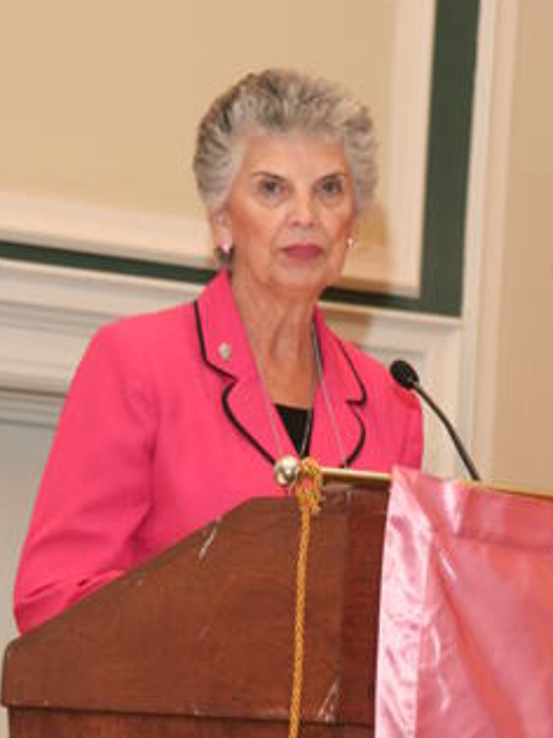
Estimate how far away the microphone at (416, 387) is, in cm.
478.9
